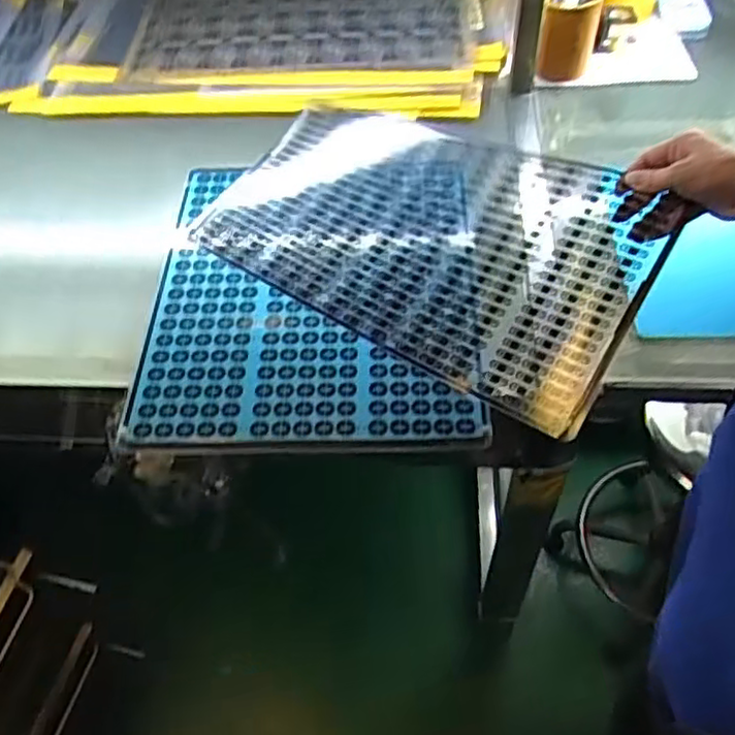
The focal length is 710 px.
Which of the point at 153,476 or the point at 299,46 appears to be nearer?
the point at 153,476

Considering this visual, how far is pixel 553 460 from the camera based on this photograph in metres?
0.813

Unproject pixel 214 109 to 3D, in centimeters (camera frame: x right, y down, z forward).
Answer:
(-22.5, -37.8, 104.4)

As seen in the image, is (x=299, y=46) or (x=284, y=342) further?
(x=299, y=46)

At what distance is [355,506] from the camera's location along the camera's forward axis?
50.65 inches

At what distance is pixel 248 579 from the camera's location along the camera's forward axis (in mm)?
1241

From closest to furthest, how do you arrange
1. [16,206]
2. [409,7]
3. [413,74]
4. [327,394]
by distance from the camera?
[327,394]
[413,74]
[409,7]
[16,206]

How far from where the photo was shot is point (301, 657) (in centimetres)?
126.9

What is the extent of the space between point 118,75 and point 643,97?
76.9cm

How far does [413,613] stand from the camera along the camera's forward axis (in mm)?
1333

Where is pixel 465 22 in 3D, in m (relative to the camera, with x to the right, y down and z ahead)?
(0.150, -0.533, 1.096)

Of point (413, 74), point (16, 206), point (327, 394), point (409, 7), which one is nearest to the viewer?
point (327, 394)

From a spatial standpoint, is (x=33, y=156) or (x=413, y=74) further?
(x=33, y=156)

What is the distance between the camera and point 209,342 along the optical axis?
0.743 metres

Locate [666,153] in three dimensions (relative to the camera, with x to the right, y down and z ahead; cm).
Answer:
(27.1, -19.4, 64.3)

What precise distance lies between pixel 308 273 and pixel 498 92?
42.9 centimetres

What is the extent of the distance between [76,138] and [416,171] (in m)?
0.571

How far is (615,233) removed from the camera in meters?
0.659

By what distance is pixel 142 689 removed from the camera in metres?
1.168

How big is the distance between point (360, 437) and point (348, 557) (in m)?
0.704

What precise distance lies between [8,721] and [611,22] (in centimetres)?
132.0

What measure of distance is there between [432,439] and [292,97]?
1.962 feet

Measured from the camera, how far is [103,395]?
2.402 ft
